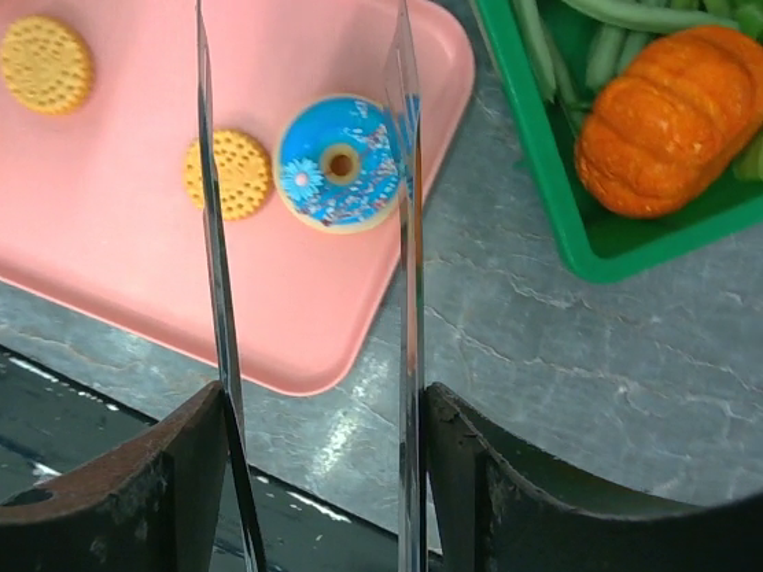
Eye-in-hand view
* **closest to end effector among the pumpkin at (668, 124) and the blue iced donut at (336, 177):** The blue iced donut
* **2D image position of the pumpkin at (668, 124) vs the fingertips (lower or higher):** Higher
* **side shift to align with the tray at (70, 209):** Left 14.7 centimetres
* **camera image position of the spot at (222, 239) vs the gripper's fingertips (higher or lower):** Higher
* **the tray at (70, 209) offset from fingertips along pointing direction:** 17.1 centimetres
